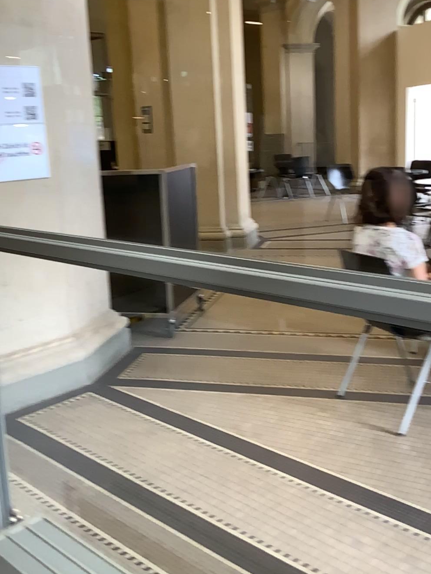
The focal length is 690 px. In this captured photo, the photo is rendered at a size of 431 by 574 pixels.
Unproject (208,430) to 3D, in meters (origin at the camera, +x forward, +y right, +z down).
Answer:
(3.42, -0.03, 0.69)

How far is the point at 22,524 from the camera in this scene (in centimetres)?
215

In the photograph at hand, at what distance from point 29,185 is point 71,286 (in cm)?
69

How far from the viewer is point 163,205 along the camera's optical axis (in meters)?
4.84

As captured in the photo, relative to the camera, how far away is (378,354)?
4357 millimetres

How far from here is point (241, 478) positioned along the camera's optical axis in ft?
9.69

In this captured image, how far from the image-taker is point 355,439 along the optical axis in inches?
128

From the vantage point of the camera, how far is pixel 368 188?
3.21 metres

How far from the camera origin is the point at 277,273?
137 cm

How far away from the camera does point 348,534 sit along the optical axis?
8.31ft

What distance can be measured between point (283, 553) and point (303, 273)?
4.78 ft

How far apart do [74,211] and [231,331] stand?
143cm

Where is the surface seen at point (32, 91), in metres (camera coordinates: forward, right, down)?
(3.73, -1.00, -1.08)

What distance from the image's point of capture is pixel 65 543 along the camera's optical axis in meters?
2.00

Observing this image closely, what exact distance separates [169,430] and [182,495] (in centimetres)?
61

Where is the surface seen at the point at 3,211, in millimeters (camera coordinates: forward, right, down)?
(3686, -1138, -404)

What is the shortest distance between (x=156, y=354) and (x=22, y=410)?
101 cm
